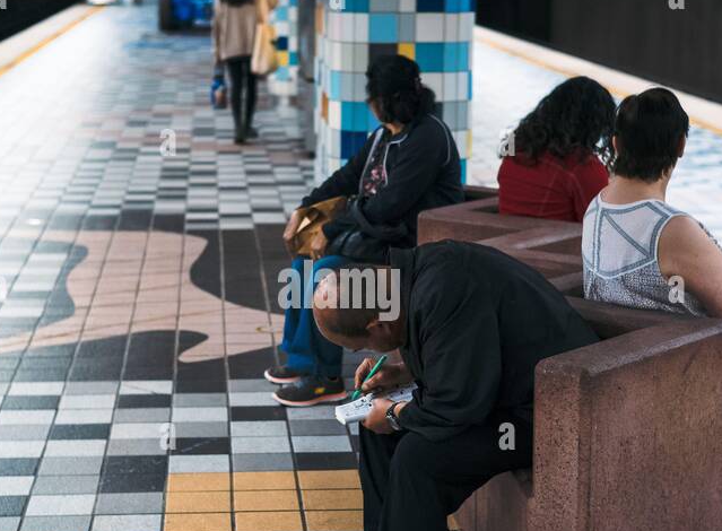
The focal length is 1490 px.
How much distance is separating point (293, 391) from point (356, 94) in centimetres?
249

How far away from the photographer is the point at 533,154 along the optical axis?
507 centimetres

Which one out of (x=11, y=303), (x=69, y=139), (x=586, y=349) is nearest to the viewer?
(x=586, y=349)

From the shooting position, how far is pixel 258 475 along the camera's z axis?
507 centimetres

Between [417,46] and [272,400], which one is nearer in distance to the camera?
[272,400]

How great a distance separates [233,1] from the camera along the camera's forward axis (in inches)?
517

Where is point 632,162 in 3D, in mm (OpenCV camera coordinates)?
(695, -264, 3854)

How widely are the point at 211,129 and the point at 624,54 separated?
8.55m

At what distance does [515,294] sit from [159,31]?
85.2 ft

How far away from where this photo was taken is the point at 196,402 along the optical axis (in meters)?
5.89

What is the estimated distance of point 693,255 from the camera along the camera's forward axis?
151 inches

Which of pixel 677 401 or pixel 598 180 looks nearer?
pixel 677 401

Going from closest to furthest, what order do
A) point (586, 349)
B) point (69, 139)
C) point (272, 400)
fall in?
1. point (586, 349)
2. point (272, 400)
3. point (69, 139)

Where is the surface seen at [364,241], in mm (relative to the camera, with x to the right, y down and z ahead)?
(12, -90, 5580)

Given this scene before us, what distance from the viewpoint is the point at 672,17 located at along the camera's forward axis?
18.8 meters

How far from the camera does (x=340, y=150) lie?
8.09 meters

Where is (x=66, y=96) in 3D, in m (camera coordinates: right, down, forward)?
(-3.41, -1.95, 17.30)

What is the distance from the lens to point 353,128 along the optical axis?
26.5 feet

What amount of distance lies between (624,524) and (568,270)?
42.1 inches

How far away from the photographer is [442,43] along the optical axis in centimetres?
782

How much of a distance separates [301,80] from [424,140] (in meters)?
9.13

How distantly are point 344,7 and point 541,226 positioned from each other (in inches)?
122

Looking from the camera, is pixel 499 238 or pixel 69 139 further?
pixel 69 139
